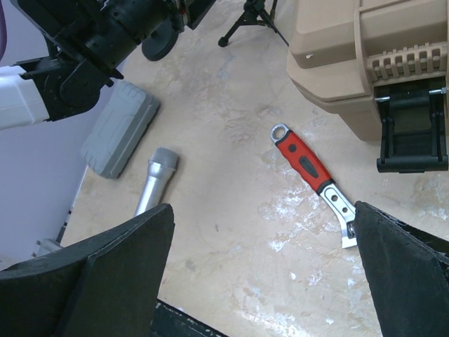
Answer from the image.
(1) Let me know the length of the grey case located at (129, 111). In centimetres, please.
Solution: 19.4
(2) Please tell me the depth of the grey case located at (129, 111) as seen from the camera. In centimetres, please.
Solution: 62.4
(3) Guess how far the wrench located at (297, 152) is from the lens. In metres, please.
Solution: 0.437
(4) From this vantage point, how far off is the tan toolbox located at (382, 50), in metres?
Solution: 0.216
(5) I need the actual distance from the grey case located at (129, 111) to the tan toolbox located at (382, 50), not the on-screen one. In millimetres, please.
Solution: 547
